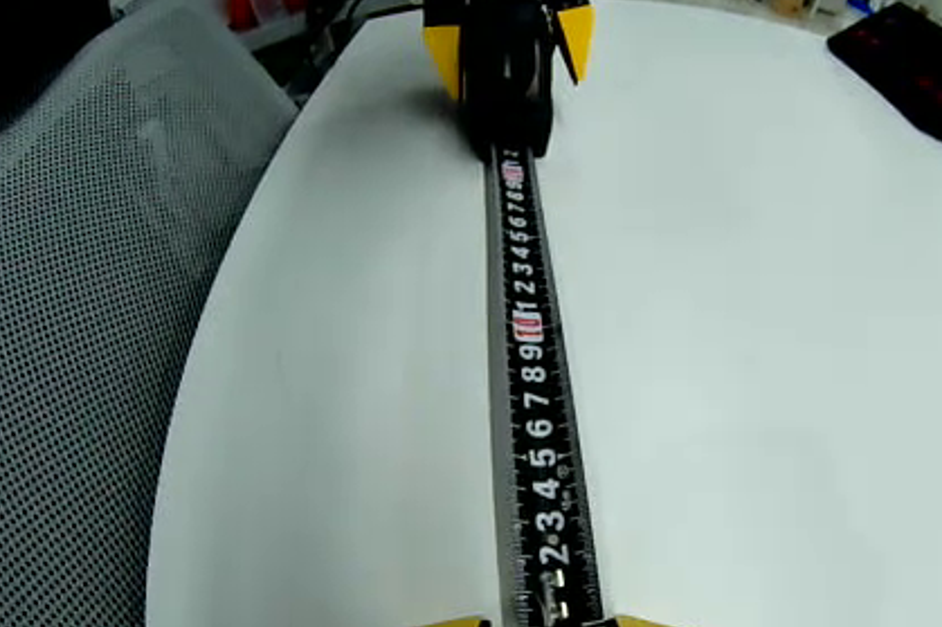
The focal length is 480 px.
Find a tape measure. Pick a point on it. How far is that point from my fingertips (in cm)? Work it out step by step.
Where the fingertips would meet: at (558, 598), depth ≈ 12.5 cm
Tape measure: at (545, 518), depth ≈ 14.1 cm
Ahead = object depth - fingertip depth = 14.1 - 12.5 = 1.6 cm
Right of the fingertips ≈ -0.4 cm
Down from the fingertips ≈ -2.0 cm
Total distance = √(ahead² + right² + down²) = √(1.6² + (-0.4)² + (-2.0)²) = 2.6 cm
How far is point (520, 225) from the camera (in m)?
0.208
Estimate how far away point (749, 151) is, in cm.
25.8
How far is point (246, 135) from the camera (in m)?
0.262
